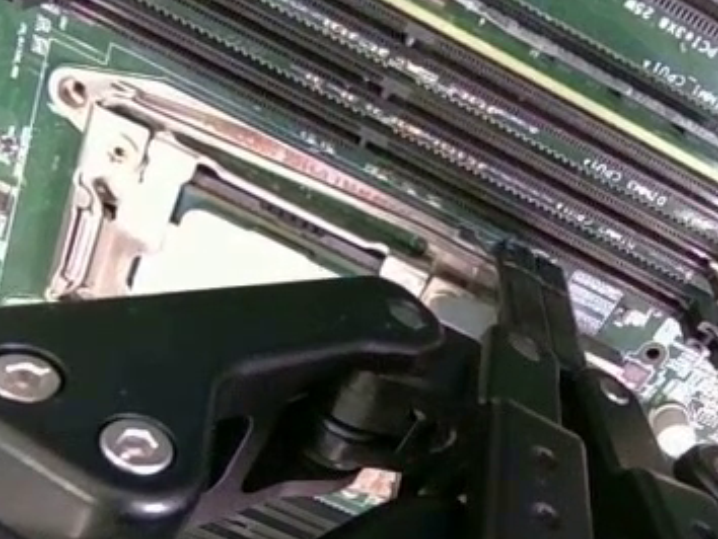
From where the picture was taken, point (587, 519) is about 8.2 cm away.
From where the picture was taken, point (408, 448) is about 11.1 cm away.
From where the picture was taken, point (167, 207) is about 16.1 cm away.
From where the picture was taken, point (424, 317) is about 11.8 cm away.
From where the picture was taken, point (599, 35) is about 13.8 cm away.
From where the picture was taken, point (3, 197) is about 17.6 cm away.
